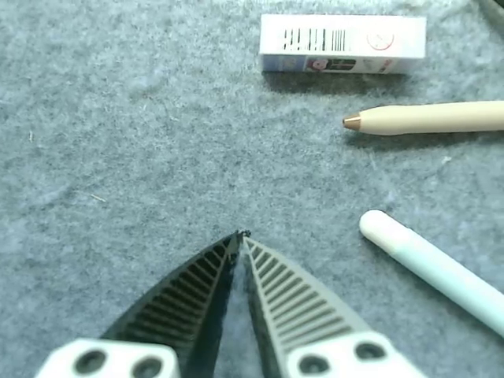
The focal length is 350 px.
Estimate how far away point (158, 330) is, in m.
0.085
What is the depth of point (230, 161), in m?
0.142
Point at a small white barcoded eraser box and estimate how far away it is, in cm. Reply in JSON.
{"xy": [342, 43], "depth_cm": 12.7}
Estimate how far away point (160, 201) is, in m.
0.142
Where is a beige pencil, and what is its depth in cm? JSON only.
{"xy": [429, 118], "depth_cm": 13.0}
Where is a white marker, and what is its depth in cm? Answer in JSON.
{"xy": [433, 264], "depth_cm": 12.4}
